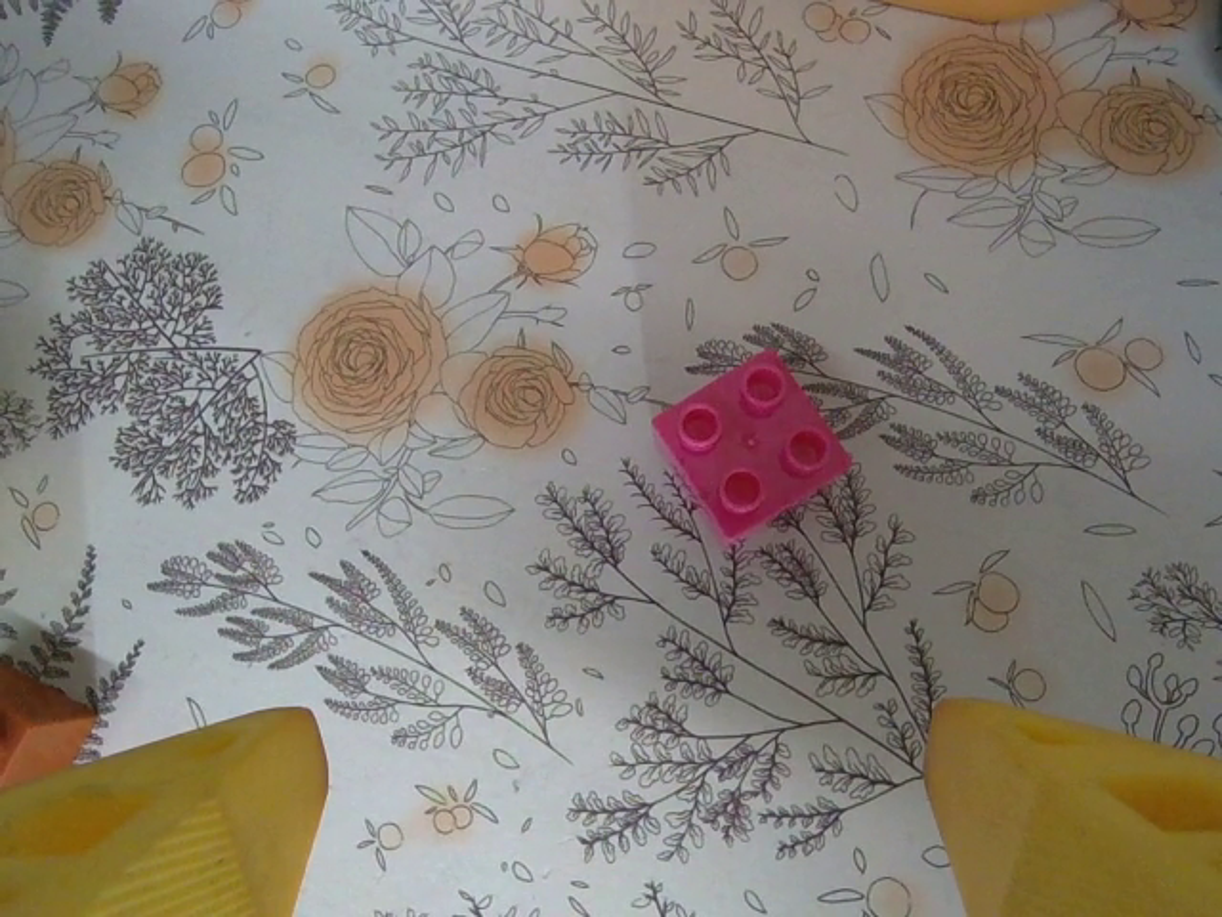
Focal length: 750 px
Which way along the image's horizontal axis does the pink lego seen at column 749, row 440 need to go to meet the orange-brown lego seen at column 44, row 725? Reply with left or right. left
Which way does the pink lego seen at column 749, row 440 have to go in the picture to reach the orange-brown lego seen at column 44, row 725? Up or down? down
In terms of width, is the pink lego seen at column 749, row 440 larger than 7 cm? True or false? false
